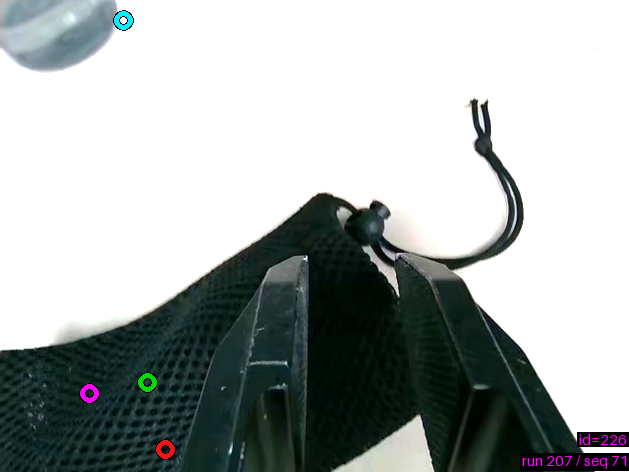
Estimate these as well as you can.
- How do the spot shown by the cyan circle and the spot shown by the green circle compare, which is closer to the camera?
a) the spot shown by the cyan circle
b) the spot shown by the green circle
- b)
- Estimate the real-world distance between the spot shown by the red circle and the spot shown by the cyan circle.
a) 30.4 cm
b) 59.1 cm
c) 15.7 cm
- a)
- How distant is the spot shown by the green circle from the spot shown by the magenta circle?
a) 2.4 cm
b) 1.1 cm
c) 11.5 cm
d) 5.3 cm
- a)
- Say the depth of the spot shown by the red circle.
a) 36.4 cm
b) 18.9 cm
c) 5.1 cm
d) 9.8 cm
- d)
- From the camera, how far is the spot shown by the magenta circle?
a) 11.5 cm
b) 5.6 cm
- a)
